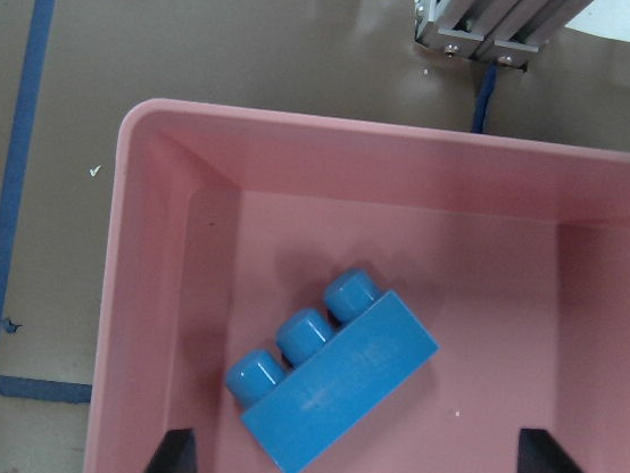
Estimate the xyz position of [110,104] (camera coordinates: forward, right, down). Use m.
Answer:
(0.289, -0.111, -0.072)

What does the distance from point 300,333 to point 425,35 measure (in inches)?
7.04

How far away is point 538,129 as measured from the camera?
1.026ft

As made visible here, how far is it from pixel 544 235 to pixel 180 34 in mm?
236

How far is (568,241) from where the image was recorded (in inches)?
12.02

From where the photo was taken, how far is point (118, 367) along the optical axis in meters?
0.19

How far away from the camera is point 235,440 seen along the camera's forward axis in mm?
276

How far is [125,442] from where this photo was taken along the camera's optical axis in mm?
204

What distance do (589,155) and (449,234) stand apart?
10.4 cm

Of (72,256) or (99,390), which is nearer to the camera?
(99,390)

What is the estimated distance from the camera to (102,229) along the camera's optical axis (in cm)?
28.2

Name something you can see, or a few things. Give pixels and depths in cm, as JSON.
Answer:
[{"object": "blue block", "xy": [330, 380], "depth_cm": 24.9}]

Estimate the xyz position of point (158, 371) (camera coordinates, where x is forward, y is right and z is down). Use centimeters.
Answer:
(25.2, -7.5, 6.4)

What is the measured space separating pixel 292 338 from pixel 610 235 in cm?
19.8

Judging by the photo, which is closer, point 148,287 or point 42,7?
point 148,287

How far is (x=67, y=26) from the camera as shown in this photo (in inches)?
11.46

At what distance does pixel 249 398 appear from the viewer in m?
0.25

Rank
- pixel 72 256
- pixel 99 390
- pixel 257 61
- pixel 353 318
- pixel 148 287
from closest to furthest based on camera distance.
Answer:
pixel 99 390, pixel 148 287, pixel 353 318, pixel 72 256, pixel 257 61
